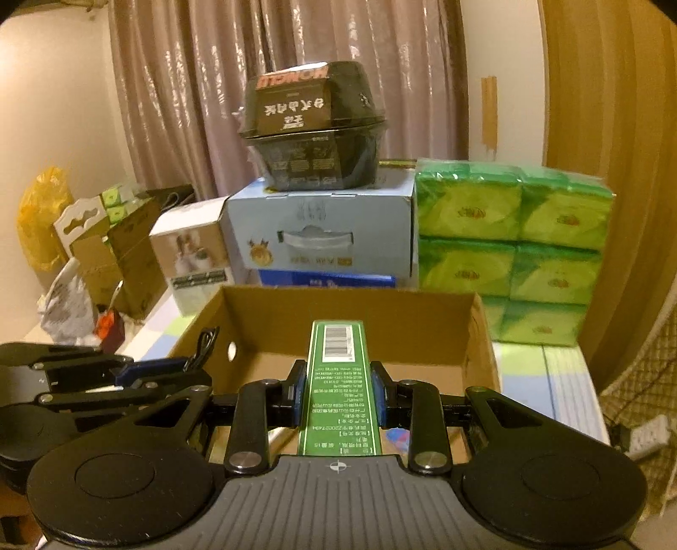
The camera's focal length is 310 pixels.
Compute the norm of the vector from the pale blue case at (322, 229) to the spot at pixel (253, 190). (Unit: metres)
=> 0.135 m
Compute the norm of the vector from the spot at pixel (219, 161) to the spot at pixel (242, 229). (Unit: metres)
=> 1.117 m
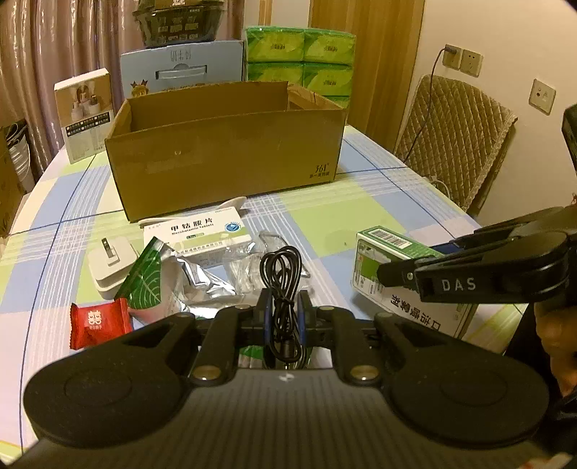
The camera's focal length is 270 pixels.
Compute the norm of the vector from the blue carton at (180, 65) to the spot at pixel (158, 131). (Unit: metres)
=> 0.318 m
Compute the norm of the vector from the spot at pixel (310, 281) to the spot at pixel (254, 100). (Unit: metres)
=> 0.399 m
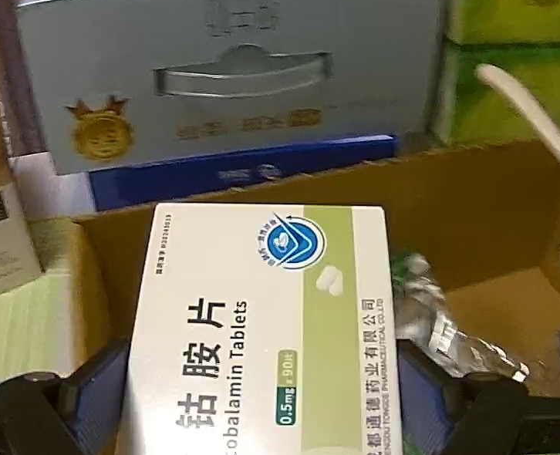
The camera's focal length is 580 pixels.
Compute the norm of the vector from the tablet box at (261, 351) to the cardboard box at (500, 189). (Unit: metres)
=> 0.300 m
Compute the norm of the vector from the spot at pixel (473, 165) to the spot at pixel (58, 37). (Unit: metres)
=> 0.269 m
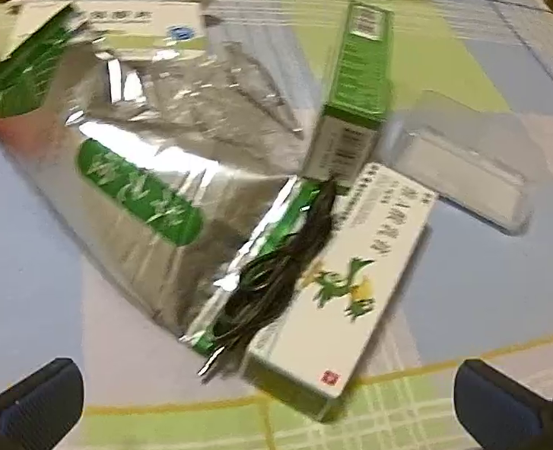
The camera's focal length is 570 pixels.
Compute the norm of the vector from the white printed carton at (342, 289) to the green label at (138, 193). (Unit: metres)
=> 0.095 m
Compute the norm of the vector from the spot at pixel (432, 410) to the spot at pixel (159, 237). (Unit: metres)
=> 0.141 m
